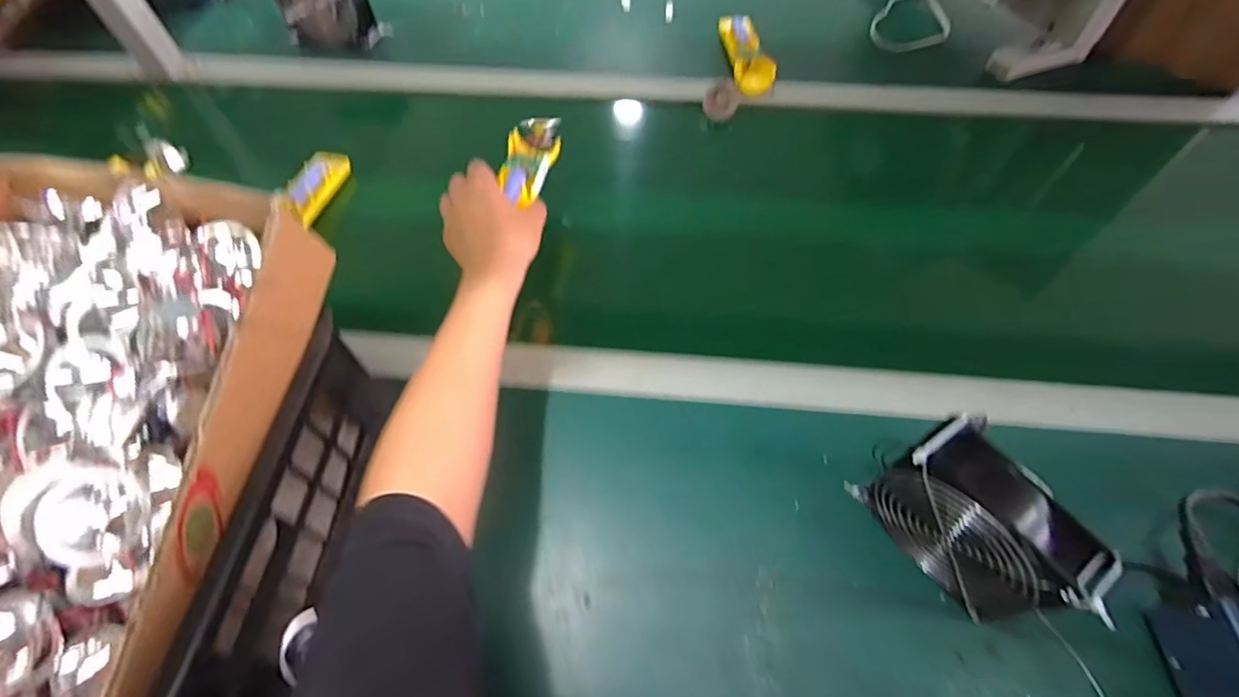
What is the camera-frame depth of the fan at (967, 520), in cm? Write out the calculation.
Opposite edges: (924, 436), (1111, 630)
True size across the view ~ 19.3 cm
Apparent size = sqrt((1111 - 924)**2 + (630 - 436)**2) = 269 px
Focal length ~ 560 px
Distance = focal length * true size / apparent size = 560 * 19.3 / 269 = 40.2 cm
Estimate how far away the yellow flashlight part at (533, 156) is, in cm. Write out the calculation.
Opposite edges: (542, 117), (517, 205)
True size across the view ~ 9.5 cm
Apparent size = sqrt((542 - 517)**2 + (205 - 117)**2) = 91 px
Distance = focal length * true size / apparent size = 560 * 9.5 / 91 = 58.5 cm
